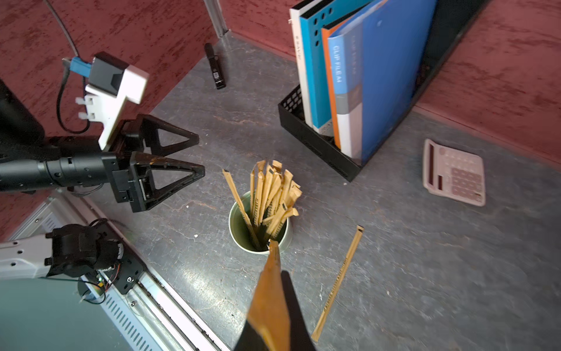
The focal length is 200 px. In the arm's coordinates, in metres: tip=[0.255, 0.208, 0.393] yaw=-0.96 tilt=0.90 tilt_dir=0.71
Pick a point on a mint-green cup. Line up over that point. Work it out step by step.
Mint-green cup: at (238, 229)
Going straight down, the gripper lands at: (299, 273)
Error right in the image ≈ -0.108 m
Error up in the image ≈ 0.069 m
Image right, in the arm's axes = (cos(yaw), sin(yaw)) = (cos(-0.96), sin(-0.96)) = (0.574, -0.819)
Image up, in the arm's axes = (-sin(yaw), cos(yaw)) = (0.819, 0.574)
Move = error right × image right + error up × image up = -0.108 × (0.574, -0.819) + 0.069 × (0.819, 0.574) = (-0.005, 0.128) m
Target = tip + move = (0.255, 0.208) + (-0.005, 0.128) = (0.250, 0.336) m
Length of the move = √((-0.005)² + 0.128²) = 0.128 m
Already lined up (within 0.02 m)? 0.128 ≥ 0.02, so no
